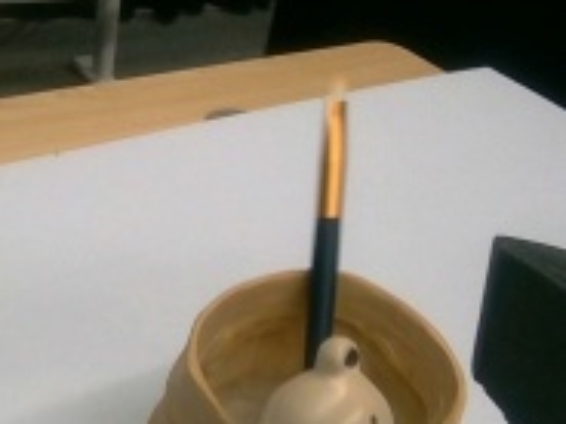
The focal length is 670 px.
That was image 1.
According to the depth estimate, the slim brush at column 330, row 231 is 0.20 m from the camera.
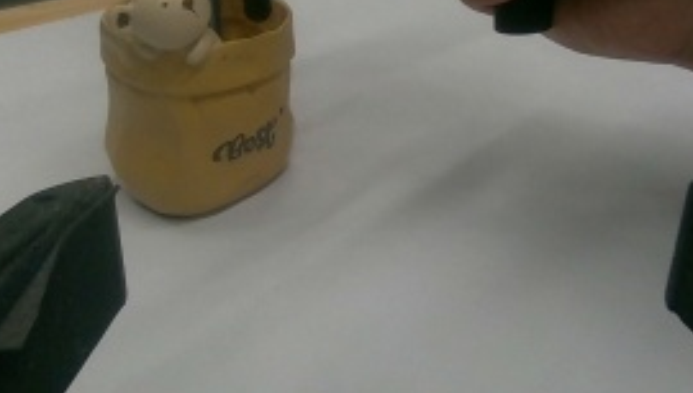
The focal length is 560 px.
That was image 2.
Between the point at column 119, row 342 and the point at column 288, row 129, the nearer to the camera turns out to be the point at column 119, row 342.
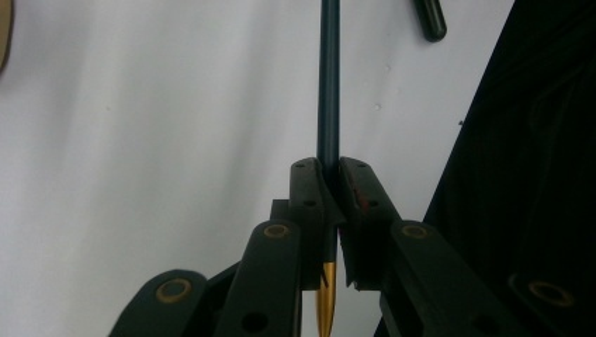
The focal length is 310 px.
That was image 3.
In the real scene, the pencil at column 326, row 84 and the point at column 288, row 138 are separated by 0.09 m, point to point.
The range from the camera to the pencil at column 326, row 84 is 0.09 m.
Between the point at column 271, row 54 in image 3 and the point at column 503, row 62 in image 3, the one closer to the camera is the point at column 271, row 54 in image 3.
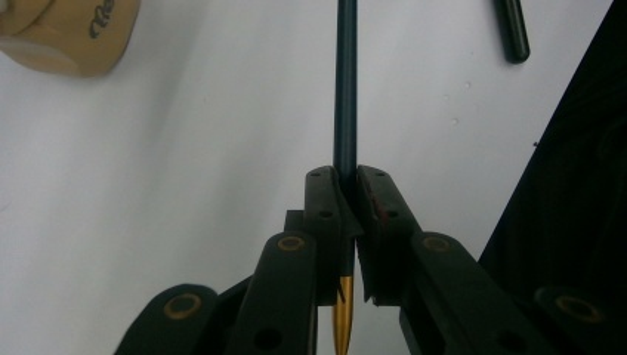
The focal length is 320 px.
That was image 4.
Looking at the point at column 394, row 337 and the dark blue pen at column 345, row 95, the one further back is the point at column 394, row 337.
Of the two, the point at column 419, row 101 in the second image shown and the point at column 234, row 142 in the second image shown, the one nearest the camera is the point at column 234, row 142 in the second image shown.
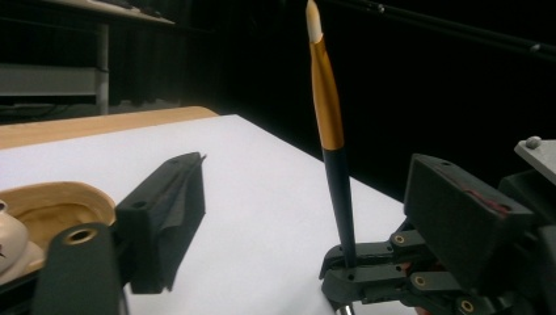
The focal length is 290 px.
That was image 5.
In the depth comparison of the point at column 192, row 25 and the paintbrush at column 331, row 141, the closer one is the paintbrush at column 331, row 141.
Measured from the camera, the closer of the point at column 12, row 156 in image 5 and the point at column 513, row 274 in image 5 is the point at column 513, row 274 in image 5.
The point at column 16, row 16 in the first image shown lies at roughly 2.04 m from the camera.
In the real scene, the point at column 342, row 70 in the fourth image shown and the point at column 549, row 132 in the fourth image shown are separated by 0.25 m, point to point.
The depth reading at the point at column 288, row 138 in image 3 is 0.18 m.
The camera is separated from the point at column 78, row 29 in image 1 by 2.14 m.
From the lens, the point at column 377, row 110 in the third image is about 0.18 m away.
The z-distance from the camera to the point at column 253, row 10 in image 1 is 2.65 m.
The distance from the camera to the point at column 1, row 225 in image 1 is 0.29 m.
